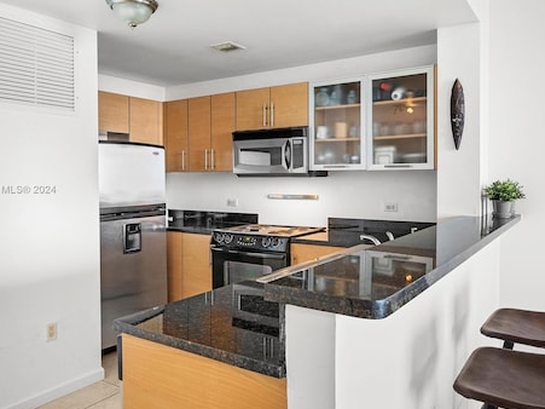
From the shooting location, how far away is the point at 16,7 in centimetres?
263

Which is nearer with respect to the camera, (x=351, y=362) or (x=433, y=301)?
(x=351, y=362)

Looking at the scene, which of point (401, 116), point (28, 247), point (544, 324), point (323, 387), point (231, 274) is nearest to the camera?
point (323, 387)

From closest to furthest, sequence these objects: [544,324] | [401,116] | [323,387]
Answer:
[323,387], [544,324], [401,116]

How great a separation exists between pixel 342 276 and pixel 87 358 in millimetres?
2531

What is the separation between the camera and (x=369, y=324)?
1140mm

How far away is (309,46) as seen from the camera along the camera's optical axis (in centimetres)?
335

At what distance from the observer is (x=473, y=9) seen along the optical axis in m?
2.59

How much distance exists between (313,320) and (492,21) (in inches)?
117

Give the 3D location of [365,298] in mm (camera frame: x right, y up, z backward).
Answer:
(191, -191, -924)

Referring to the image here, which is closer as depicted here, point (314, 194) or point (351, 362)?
point (351, 362)

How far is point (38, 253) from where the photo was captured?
110 inches

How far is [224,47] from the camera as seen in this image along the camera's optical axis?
11.0ft

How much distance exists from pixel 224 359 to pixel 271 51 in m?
2.77

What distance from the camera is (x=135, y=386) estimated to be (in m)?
1.50

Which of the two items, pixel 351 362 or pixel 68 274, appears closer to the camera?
pixel 351 362

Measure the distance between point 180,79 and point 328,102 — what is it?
1.68 meters

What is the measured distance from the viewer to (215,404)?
1304 millimetres

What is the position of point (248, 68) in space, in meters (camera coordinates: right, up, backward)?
(-0.22, 1.23, -4.05)

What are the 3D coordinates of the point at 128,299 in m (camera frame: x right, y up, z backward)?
(-1.14, -0.75, -3.67)

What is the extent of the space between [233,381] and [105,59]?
10.8ft

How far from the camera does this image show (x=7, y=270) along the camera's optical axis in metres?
2.66

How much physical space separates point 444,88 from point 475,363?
191 centimetres
